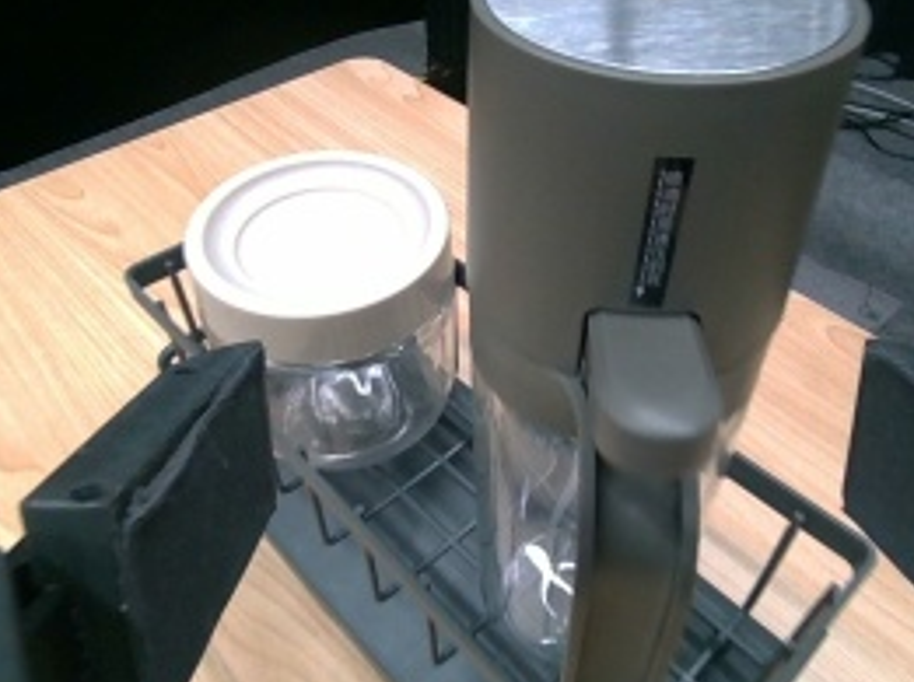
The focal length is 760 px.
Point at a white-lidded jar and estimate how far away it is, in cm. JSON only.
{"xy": [320, 260], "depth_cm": 22.6}
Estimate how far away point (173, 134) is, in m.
0.509
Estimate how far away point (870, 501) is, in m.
0.093
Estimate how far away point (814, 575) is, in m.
0.293
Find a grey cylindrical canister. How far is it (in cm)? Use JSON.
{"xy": [670, 40], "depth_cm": 10.1}
